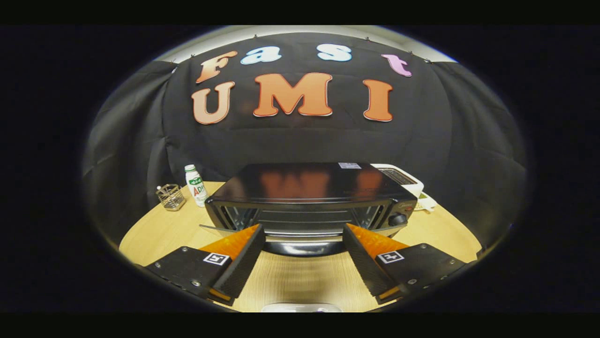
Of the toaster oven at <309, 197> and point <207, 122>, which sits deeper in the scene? Point <207, 122>.
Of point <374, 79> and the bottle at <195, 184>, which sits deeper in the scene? Point <374, 79>.
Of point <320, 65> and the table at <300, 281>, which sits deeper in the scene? Point <320, 65>.
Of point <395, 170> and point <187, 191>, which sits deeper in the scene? Point <187, 191>.
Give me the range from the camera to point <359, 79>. 0.607 meters.
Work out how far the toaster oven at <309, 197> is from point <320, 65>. 0.777 meters.
